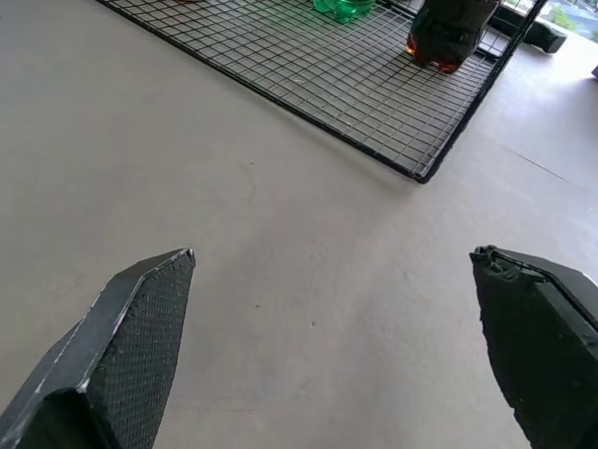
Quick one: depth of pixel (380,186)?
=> Looks like 9.2 inches.
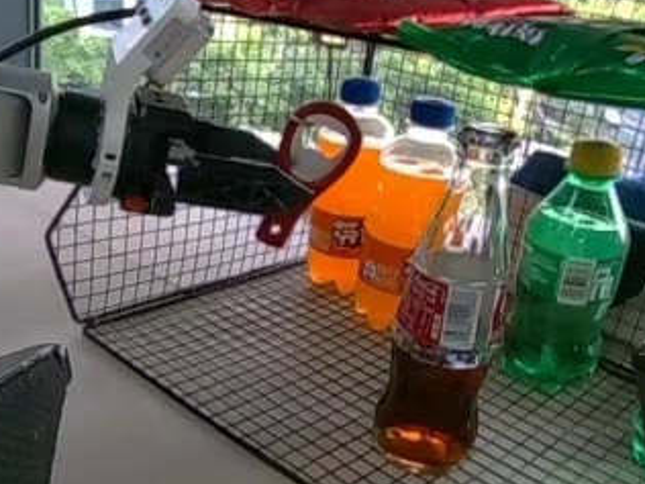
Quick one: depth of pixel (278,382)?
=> Looks like 18.8 inches.
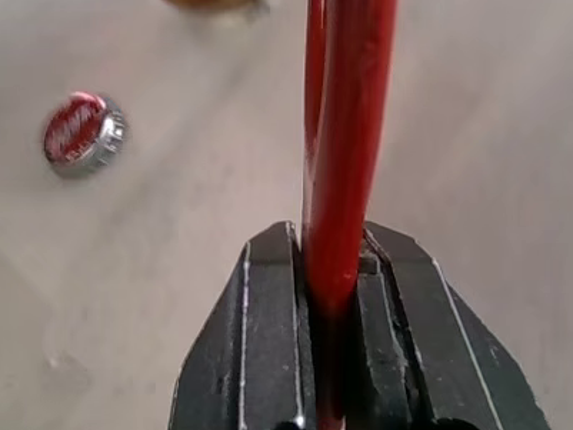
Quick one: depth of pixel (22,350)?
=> Looks like 6.9 inches.
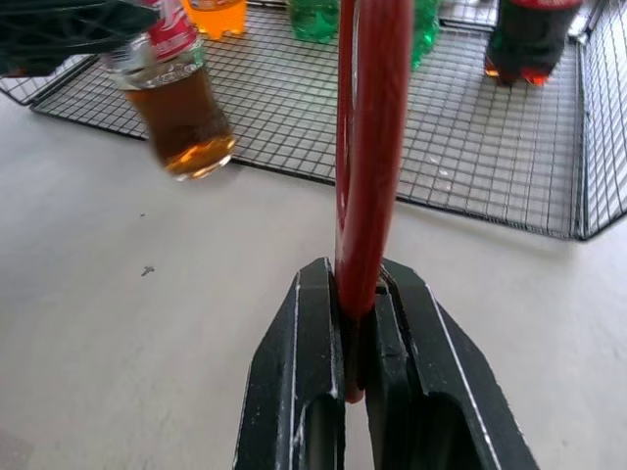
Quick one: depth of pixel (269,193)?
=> Looks like 11.2 inches.
